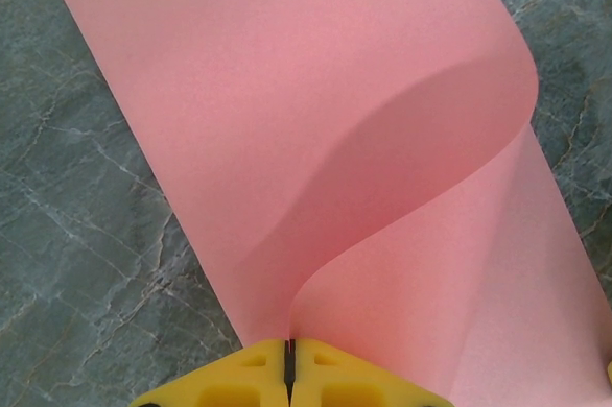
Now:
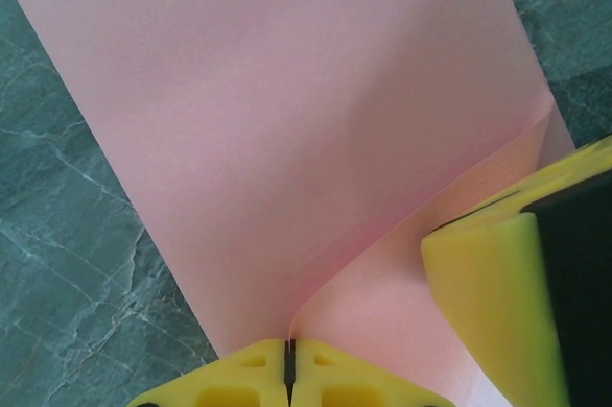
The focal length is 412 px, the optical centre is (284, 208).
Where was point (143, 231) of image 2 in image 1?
[171, 216]
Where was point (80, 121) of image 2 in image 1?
[119, 120]
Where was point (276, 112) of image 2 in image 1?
[287, 115]
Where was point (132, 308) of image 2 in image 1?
[159, 283]
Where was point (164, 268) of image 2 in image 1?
[188, 249]
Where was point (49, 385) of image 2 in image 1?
[85, 351]
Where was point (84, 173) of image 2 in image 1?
[121, 165]
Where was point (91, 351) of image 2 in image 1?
[122, 321]
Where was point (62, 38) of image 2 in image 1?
[106, 50]
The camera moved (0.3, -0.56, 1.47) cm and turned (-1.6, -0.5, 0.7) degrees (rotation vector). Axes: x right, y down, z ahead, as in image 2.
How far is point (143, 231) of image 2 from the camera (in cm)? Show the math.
In image 1: (171, 216)
Lens distortion: small
Corrected for the turn = (171, 216) rotated by (1.6, 0.5, -0.7) degrees = (175, 206)
Shift in x = 175 − 143 = 32 px
Pixels from centre = 175 − 284 = -109 px
Depth = (focal length × move right − pixels from centre × move ahead) ÷ shift = (412 × 0.3 − (-109) × 1.47) ÷ 32 = (123.6 − (-160.23)) ÷ 32 = 283.83 ÷ 32 = 8.9 cm
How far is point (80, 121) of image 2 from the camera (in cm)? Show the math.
In image 1: (119, 120)
Lens distortion: small
Corrected for the turn = (119, 120) rotated by (1.6, 0.5, -0.7) degrees = (121, 110)
Shift in x = 121 − 80 = 41 px
Pixels from centre = 121 − 284 = -163 px
Depth = (focal length × move right − pixels from centre × move ahead) ÷ shift = (412 × 0.3 − (-163) × 1.47) ÷ 41 = (123.6 − (-239.61)) ÷ 41 = 363.21 ÷ 41 = 8.9 cm
